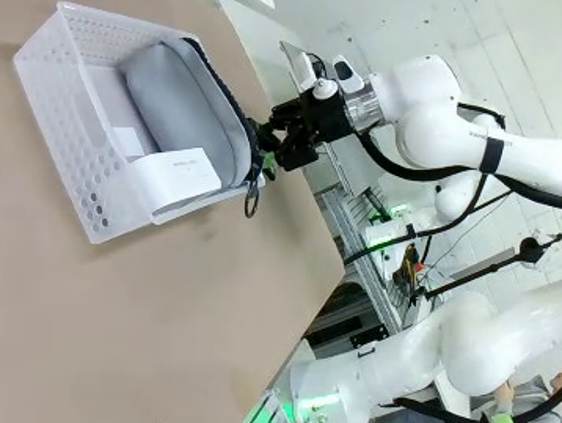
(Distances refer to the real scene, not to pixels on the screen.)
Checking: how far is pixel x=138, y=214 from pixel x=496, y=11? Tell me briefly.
Best guess: 3142 mm.

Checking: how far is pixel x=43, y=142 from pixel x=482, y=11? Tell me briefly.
Best guess: 3145 mm.

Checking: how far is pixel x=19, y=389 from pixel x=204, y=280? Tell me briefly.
Best guess: 301 mm.

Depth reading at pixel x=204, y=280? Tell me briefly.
Maybe 628 mm.

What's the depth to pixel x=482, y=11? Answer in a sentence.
I'd estimate 3067 mm.

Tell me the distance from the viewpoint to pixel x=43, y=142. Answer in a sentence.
The camera is 473 mm from pixel x=43, y=142.

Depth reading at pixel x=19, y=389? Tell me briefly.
Roughly 344 mm from the viewpoint.

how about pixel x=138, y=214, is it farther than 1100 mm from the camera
no

